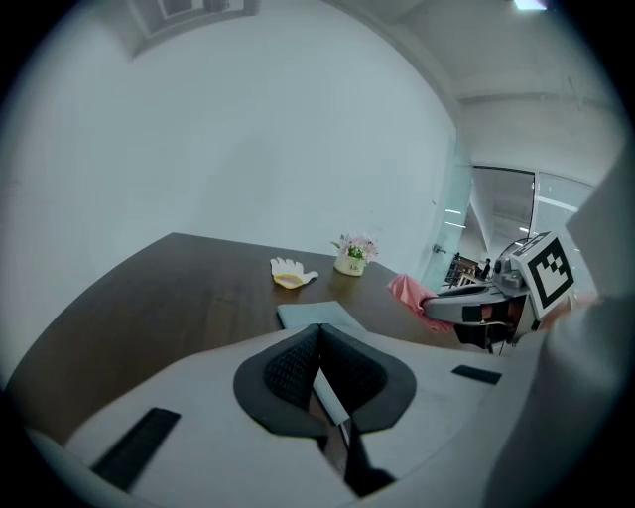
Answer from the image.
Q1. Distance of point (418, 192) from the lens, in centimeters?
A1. about 109.5 cm

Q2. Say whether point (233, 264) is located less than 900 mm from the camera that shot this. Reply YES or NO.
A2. YES

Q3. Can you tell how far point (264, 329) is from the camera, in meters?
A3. about 0.239 m

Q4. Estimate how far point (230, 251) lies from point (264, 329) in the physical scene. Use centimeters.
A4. about 40.8 cm

